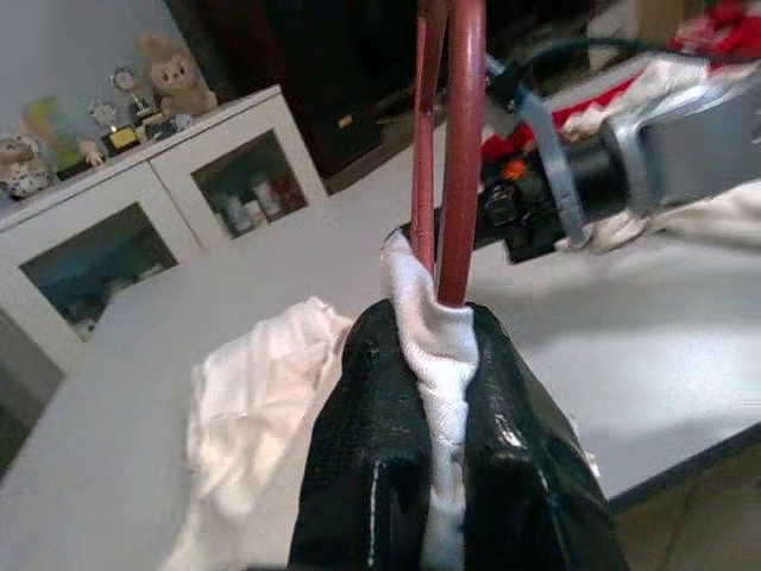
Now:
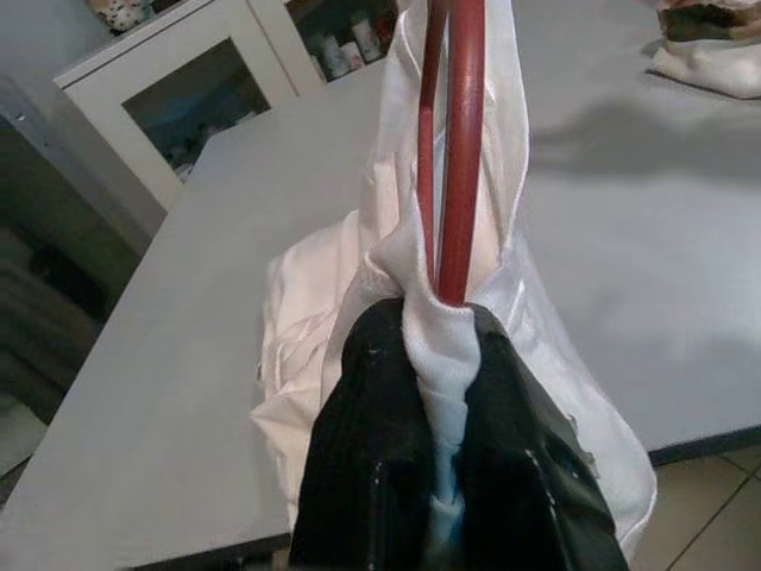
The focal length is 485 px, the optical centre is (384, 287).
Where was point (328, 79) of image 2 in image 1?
[233, 233]
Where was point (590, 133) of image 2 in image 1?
hidden
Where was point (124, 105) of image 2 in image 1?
[21, 267]
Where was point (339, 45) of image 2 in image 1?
[242, 204]
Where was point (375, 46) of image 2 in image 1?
[275, 203]
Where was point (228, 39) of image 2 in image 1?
[136, 204]
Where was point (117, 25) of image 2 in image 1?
[18, 192]
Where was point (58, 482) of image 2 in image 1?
out of view
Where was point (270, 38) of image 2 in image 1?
[176, 201]
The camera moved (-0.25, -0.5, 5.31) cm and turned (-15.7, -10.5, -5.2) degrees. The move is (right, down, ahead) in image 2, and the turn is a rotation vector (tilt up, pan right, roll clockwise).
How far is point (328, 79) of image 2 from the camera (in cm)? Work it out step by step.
Match in image 1: (233, 233)
Lens distortion: small
Corrected for the turn = (233, 233) rotated by (15.7, 10.5, 5.2) degrees = (331, 85)
Disparity in y = 85 - 79 = 6 px, too small to triangulate
Estimated depth ≈ 108.8 cm
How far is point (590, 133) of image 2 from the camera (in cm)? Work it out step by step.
Match in image 1: hidden, so can't triangulate
Estimated depth ≈ 40.1 cm
